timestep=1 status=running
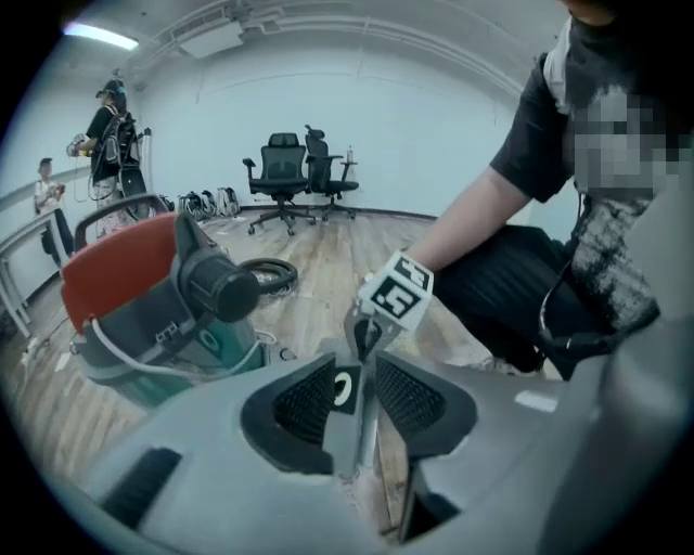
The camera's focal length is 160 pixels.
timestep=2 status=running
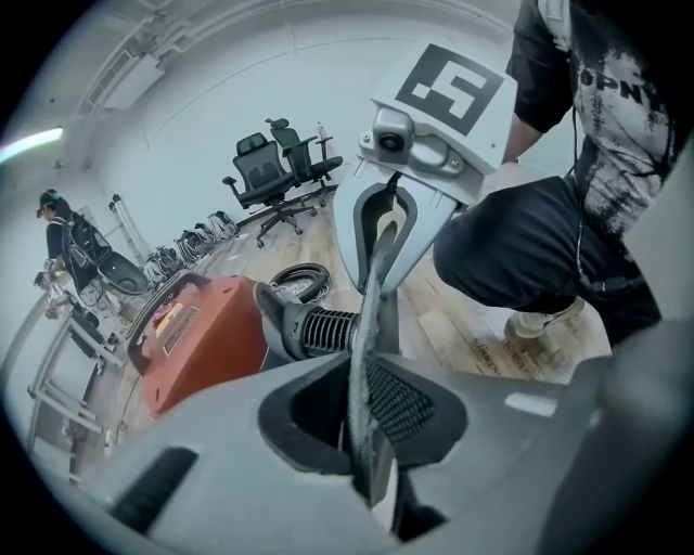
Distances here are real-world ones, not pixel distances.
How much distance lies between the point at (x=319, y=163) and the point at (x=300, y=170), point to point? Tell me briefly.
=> Best guess: 0.28 m.
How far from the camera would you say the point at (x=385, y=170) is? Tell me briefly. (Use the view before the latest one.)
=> Roughly 2.24 m from the viewpoint.
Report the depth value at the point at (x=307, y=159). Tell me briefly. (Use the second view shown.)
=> Depth: 1.58 m.
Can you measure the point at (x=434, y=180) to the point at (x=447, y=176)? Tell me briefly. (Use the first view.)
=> Roughly 0.26 m.
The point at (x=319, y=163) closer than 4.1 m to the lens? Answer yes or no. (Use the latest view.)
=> yes
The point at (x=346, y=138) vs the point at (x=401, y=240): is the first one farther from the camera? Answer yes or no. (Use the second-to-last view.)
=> yes
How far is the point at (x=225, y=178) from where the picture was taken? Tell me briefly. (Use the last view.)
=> About 1.03 m.
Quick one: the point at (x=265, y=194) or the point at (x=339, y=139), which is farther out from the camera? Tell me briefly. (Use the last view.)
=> The point at (x=339, y=139) is further.
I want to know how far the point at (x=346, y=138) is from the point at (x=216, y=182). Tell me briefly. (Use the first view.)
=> Around 2.22 m.
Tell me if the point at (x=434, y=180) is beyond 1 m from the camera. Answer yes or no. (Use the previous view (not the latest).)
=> yes
